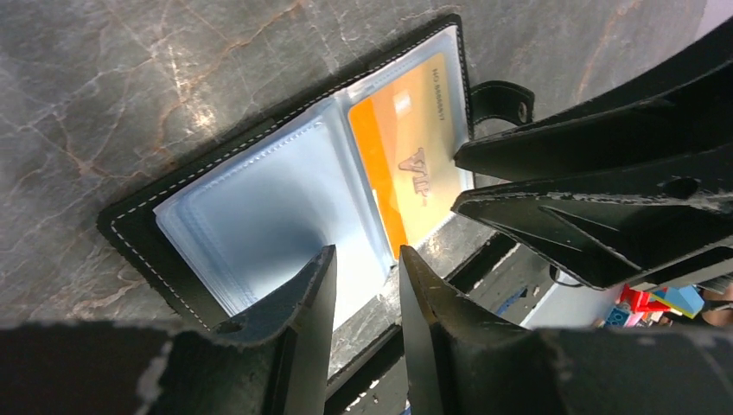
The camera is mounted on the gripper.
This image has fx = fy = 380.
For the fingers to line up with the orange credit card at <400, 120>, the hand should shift 1.4 cm right.
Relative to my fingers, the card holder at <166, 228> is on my left.
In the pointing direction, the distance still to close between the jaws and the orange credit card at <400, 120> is 4.6 cm.
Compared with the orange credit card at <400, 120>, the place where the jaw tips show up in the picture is lower.
